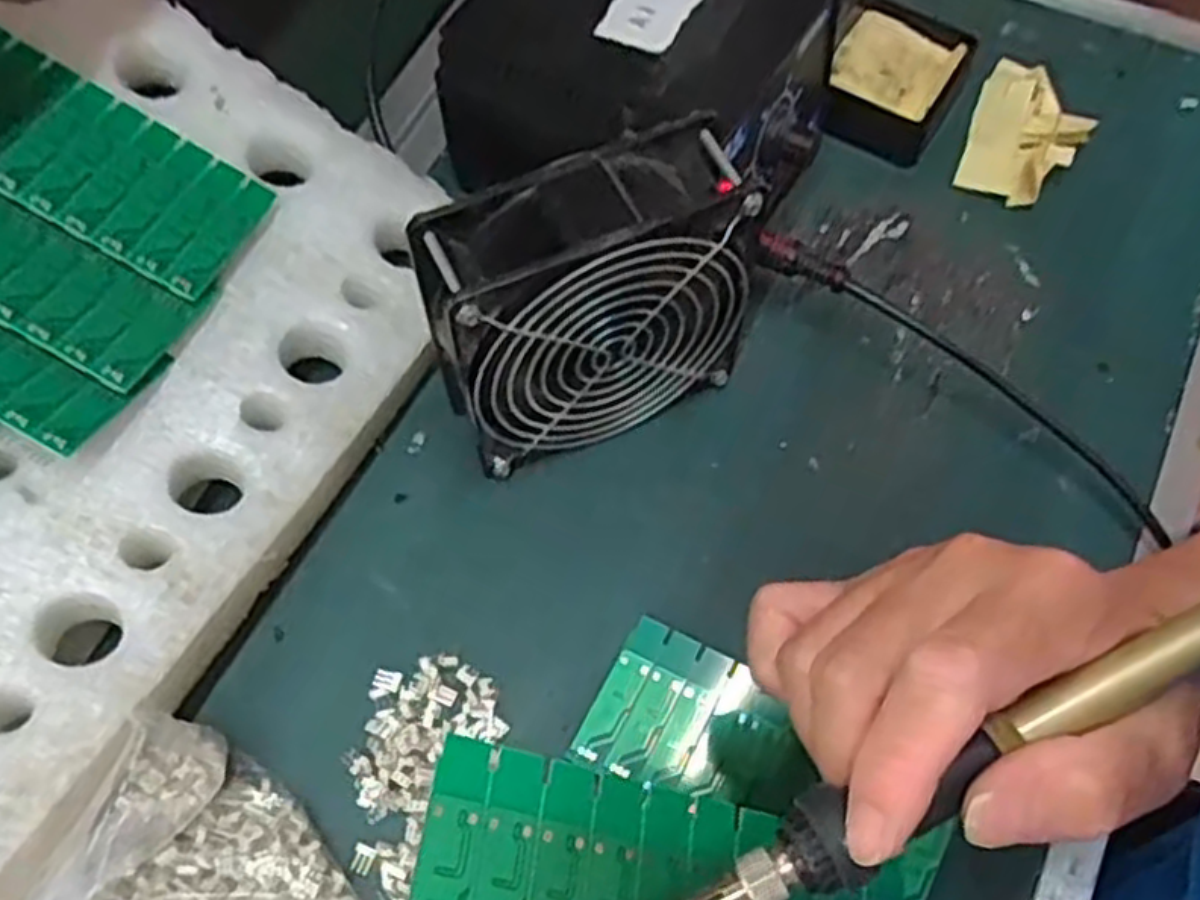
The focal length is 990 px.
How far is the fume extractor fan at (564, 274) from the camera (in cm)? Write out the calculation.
Edge pixels: (432, 334), (763, 202)
Real size ≈ 13.9 cm
Size in pixels = √((763 - 432)² + (334 - 202)²) = 356 px
Depth = focal length · real size / size in pixels = 990 · 13.9 / 356 = 38.7 cm
